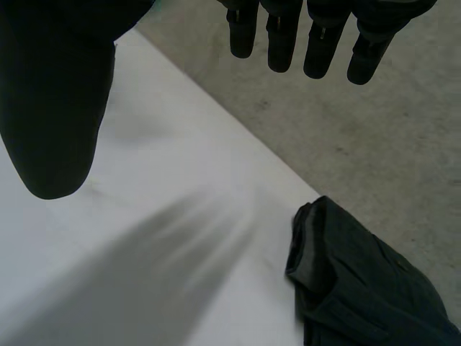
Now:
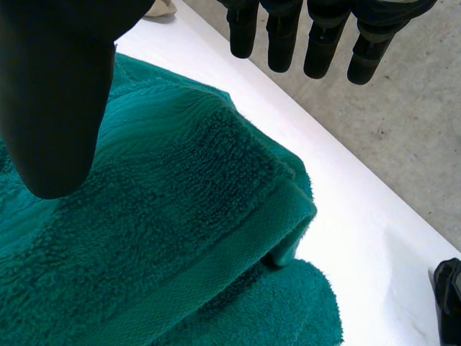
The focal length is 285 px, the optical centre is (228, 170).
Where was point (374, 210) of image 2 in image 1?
[250, 170]
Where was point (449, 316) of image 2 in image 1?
[295, 248]
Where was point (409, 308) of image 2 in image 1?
[262, 247]
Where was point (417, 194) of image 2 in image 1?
[296, 157]
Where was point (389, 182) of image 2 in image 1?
[274, 149]
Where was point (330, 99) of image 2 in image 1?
[218, 72]
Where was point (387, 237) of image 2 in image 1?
[256, 192]
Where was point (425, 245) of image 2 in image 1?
[297, 199]
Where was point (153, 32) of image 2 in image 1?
out of view
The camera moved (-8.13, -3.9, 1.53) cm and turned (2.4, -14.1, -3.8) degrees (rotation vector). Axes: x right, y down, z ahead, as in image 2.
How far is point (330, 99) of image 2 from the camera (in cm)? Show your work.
Same point in image 1: (218, 72)
Lens distortion: small
Without the rotation = (218, 72) rotated by (-2.4, 14.1, 3.8) degrees = (295, 85)
Parallax in x = 295 - 330 = -35 px
Pixels from centre = 295 - 228 = 67 px
Depth = (focal length * move right - pixels from centre * move ahead) / parallax = (285 * (-8.13) - 67 * 1.53) / (-35) = (-2317.05 - 102.51) / (-35) = -2419.56 / (-35) = 69.1 cm
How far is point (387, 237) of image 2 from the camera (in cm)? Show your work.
Same point in image 1: (256, 192)
Lens distortion: small
Without the rotation = (256, 192) rotated by (-2.4, 14.1, 3.8) degrees = (328, 210)
Parallax in x = 328 - 387 = -59 px
Pixels from centre = 328 - 228 = 100 px
Depth = (focal length * move right - pixels from centre * move ahead) / parallax = (285 * (-8.13) - 100 * 1.53) / (-59) = (-2317.05 - 153) / (-59) = -2470.05 / (-59) = 41.9 cm
